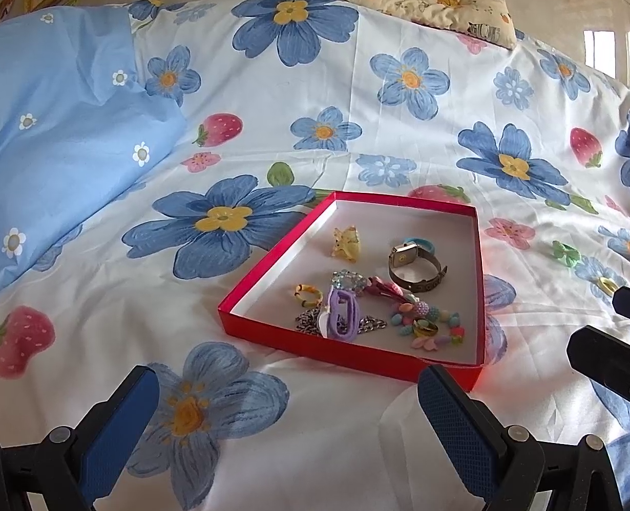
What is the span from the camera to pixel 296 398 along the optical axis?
0.22 m

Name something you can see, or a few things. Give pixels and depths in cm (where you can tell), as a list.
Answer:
- watch [415, 266]: 37.0 cm
- green bow clip [566, 252]
- yellow ring [607, 286]
- red tray [479, 274]
- beaded bracelet [428, 323]
- purple hair tie [342, 312]

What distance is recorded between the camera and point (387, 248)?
0.41 m

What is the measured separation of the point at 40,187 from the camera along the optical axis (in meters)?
0.36

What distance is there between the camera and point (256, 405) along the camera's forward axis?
0.21 m

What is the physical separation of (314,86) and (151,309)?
541 mm

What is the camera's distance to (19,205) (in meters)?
0.32

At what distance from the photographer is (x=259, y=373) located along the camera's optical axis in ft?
0.79

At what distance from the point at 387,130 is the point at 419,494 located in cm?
65.3

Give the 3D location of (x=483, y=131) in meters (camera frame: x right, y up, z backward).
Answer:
(0.402, 0.297, -0.646)

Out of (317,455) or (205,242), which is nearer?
(317,455)

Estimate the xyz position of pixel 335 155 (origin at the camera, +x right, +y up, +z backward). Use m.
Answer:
(0.045, 0.209, -0.654)

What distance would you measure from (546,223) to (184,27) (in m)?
0.90

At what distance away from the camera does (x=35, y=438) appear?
0.16m

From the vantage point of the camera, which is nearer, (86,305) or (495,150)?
(86,305)

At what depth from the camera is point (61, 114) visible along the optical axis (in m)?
0.45

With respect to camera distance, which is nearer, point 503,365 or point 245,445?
point 245,445

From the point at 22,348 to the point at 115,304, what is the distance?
0.14 meters
